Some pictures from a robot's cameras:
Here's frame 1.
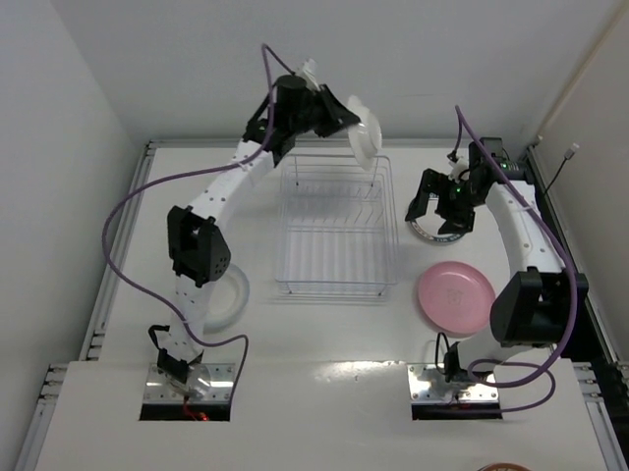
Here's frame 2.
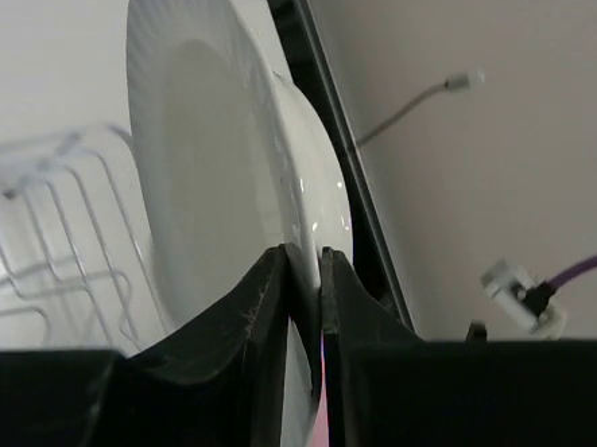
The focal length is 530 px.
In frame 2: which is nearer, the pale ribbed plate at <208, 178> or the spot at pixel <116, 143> pale ribbed plate at <208, 178>
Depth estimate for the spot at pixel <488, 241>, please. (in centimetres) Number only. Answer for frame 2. 83.6
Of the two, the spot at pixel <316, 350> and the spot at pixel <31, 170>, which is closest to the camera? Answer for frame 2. spot at pixel <316, 350>
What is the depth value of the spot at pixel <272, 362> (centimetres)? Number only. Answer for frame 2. 11.1
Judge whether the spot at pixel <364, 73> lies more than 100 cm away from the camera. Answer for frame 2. No.
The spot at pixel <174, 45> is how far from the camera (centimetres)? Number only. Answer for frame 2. 22.3
